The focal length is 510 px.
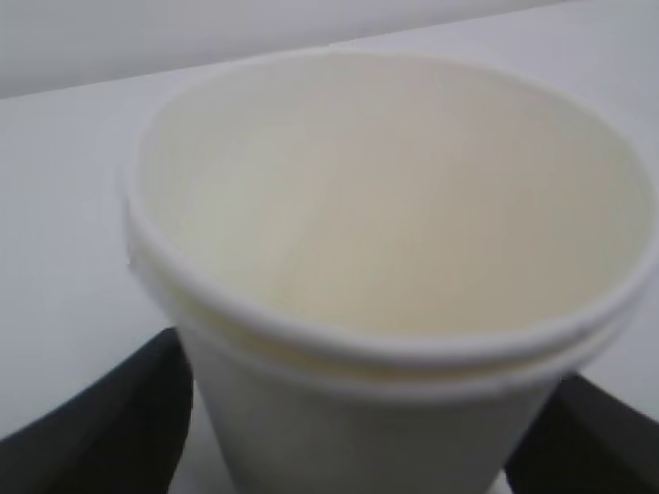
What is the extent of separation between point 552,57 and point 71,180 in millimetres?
328

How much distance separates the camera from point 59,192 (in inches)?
8.15

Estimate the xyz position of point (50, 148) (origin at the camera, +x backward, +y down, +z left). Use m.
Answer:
(-0.234, -0.045, 0.128)

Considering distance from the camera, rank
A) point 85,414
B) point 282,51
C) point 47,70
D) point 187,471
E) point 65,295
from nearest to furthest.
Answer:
point 85,414 < point 187,471 < point 65,295 < point 47,70 < point 282,51

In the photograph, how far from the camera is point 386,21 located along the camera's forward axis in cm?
40.6

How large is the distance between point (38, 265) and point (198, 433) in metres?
0.088

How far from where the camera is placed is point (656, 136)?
0.890ft

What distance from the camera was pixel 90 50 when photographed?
0.301 meters

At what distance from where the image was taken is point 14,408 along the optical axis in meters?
0.131

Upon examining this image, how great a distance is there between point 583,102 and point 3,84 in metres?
0.335

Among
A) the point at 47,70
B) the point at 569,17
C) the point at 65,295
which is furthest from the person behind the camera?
the point at 569,17

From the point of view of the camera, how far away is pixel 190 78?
0.308 meters

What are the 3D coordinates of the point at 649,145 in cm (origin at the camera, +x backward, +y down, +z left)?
(-26.2, -5.2, -16.3)

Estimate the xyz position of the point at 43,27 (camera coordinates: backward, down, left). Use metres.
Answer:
(-0.280, -0.121, 0.158)

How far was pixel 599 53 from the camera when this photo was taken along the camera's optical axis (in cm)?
38.1

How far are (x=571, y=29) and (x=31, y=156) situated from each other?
16.46 inches

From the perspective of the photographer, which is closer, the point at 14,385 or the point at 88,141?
the point at 14,385

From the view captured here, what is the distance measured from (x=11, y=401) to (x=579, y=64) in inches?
14.95

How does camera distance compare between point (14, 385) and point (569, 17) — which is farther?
point (569, 17)

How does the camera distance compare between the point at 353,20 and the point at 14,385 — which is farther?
the point at 353,20

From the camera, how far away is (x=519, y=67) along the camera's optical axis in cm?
34.9

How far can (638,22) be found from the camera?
0.458 m

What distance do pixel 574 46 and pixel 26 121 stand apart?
0.378 metres
